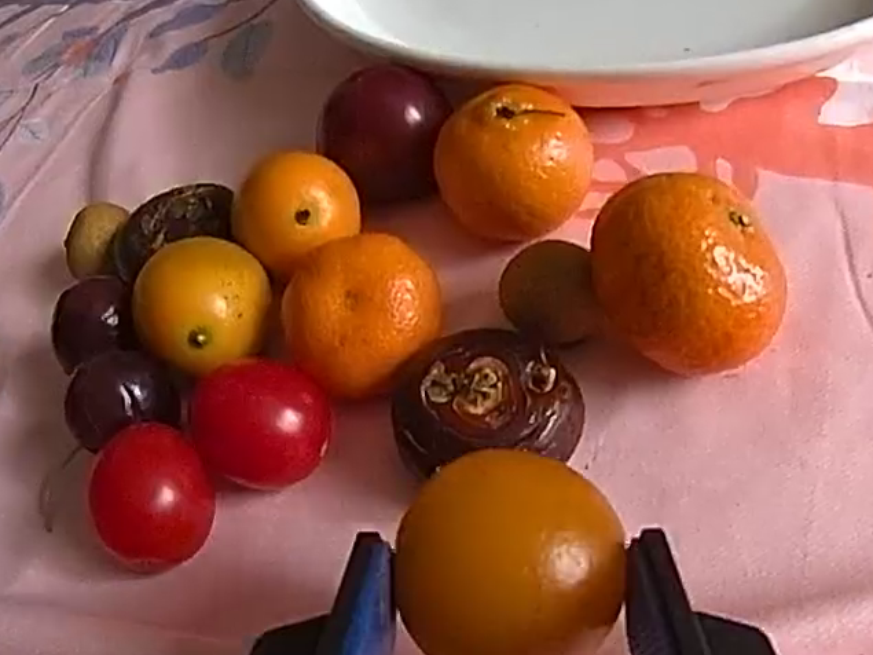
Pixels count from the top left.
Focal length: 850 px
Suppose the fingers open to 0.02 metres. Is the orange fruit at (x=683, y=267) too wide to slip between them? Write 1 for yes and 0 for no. 1
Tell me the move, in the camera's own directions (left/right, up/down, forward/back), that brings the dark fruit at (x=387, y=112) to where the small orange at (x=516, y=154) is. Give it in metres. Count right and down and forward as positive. 0.035, 0.017, -0.020
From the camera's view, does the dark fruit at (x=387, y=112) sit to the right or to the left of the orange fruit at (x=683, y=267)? left
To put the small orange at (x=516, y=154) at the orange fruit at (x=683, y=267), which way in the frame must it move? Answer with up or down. down
